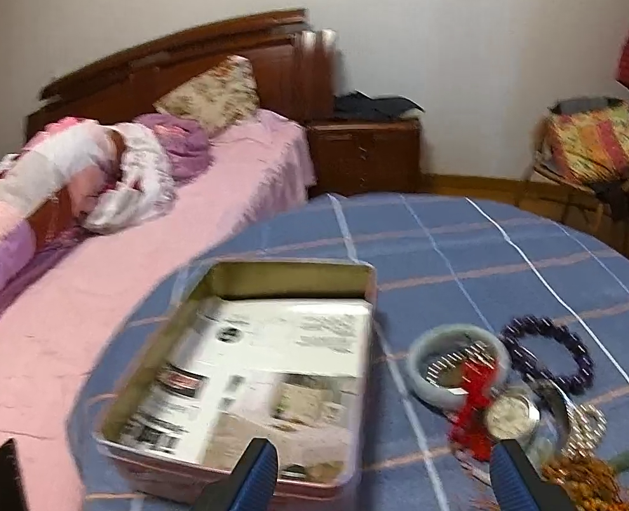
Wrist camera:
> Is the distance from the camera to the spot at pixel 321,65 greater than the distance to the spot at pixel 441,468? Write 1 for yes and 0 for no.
1
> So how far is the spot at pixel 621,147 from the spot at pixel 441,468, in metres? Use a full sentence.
In the real scene, the spot at pixel 621,147 and the spot at pixel 441,468 are separated by 1.53 meters, point to point.
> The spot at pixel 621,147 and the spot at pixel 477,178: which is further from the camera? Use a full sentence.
Checking the spot at pixel 621,147 against the spot at pixel 477,178, the farther from the camera turns out to be the spot at pixel 477,178.
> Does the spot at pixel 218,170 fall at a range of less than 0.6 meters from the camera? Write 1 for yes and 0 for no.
0
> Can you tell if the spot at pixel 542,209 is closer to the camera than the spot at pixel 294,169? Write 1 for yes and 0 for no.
0
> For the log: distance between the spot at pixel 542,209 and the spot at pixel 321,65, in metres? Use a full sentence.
The distance from the spot at pixel 542,209 to the spot at pixel 321,65 is 1.36 meters.
